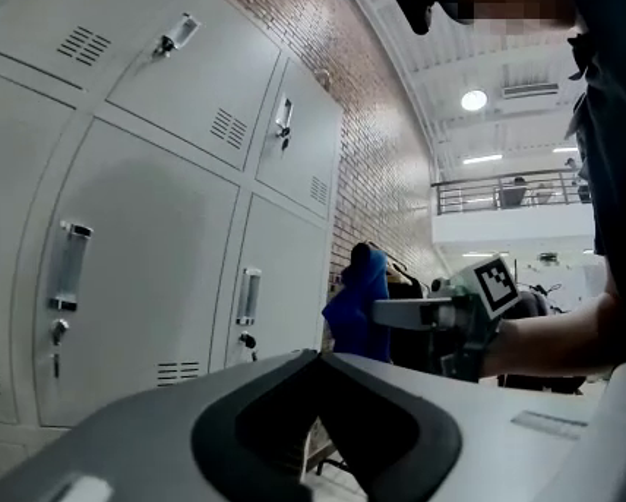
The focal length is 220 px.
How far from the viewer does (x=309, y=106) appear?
22.72 inches

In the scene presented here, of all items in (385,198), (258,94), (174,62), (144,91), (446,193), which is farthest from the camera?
(446,193)

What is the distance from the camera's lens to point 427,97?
12.457ft

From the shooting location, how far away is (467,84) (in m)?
3.269

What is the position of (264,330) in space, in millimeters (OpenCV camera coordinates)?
(-100, 162, 432)

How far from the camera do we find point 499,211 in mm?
3600

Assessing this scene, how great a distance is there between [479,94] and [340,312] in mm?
5396

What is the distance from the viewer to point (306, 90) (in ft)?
1.862

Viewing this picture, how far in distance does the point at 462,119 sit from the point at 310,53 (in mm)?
4486

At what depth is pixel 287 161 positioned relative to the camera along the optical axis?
503 mm

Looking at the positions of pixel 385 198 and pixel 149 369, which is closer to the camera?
pixel 149 369

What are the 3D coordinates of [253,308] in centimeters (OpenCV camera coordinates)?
(-11.5, 11.1, 41.5)

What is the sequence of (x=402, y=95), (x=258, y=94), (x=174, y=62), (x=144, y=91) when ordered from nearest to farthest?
(x=144, y=91) < (x=174, y=62) < (x=258, y=94) < (x=402, y=95)

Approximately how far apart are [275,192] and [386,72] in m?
3.847

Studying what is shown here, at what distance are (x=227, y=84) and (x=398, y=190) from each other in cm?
258.7

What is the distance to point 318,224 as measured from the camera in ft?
1.928

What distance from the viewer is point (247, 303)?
404mm

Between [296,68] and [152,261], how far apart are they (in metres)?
0.630

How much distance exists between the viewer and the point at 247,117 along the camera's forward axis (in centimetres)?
41.0

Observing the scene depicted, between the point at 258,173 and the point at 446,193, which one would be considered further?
the point at 446,193

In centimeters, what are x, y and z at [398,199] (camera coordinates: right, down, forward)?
(105.7, -63.5, 258.5)

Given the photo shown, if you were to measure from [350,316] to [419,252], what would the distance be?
3506 mm
